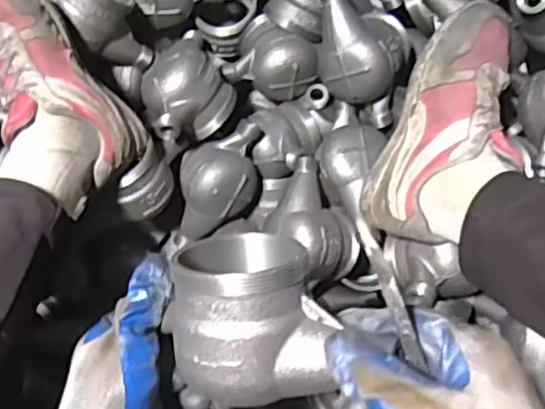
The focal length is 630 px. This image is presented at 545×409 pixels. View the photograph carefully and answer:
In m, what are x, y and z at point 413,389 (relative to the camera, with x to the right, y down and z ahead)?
(0.063, 0.084, 0.298)

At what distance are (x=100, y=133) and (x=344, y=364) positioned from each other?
13.24 inches

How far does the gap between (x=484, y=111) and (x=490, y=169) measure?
5.5 cm

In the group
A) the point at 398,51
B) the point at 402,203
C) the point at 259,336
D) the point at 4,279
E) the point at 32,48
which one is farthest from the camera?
the point at 398,51

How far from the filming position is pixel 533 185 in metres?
0.554

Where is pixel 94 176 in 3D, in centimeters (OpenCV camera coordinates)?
(-16.1, -2.5, 55.7)

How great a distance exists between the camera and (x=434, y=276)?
0.618 meters

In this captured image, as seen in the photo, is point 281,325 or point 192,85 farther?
point 192,85

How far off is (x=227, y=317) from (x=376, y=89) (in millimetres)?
397

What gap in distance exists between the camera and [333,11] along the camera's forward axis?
0.641 meters

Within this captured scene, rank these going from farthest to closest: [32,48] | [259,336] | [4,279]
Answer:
[32,48]
[4,279]
[259,336]

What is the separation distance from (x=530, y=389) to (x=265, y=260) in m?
0.151

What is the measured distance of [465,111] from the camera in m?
0.579

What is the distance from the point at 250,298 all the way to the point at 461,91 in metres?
0.350

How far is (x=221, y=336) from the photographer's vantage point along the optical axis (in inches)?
12.99

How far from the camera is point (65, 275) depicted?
656 mm

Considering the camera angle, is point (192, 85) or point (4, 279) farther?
point (192, 85)

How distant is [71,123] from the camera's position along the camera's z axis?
1.755ft

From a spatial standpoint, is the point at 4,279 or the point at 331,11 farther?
the point at 331,11

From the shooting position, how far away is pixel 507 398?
0.968 ft

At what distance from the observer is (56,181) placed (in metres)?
0.499

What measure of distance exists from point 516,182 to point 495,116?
64mm

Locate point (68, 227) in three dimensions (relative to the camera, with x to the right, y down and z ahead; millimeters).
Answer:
(-213, 23, 642)
